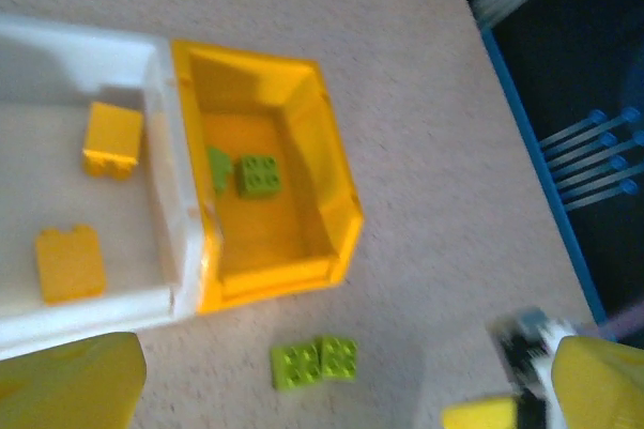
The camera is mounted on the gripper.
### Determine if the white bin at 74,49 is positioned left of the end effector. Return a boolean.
True

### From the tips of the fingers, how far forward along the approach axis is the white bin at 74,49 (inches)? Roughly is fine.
8 in

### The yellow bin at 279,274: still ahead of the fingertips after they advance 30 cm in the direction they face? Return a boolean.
False

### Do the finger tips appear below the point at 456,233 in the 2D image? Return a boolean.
True

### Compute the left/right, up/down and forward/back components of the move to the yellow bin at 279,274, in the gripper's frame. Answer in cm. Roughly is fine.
Left: 5 cm / down: 11 cm / forward: 18 cm

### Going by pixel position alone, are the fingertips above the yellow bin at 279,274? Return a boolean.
False

